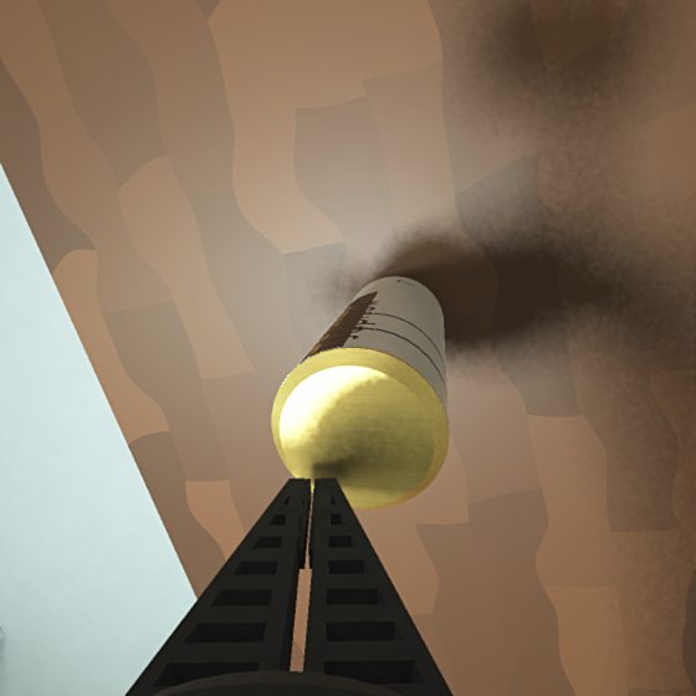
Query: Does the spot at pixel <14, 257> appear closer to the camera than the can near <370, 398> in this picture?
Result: no
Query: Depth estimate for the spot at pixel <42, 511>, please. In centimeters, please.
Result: 151 centimeters
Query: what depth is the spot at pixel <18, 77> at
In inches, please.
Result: 10 inches
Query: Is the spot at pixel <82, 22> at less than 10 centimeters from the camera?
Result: no
